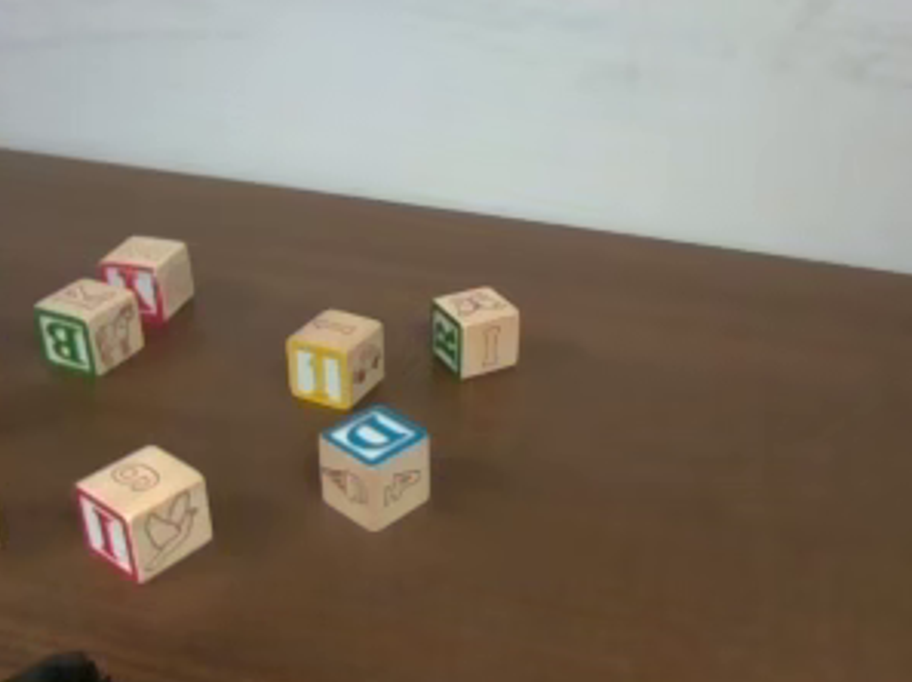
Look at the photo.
- Is the pale wooden block at pixel x=145, y=499 too wide to be grasped by fingers that can open only to 98mm? Write 1 for yes and 0 for no.
- 0
- Down or up: in the picture, where is the green-printed block at pixel x=62, y=333 compared with the pale wooden block at pixel x=145, y=499?
- Up.
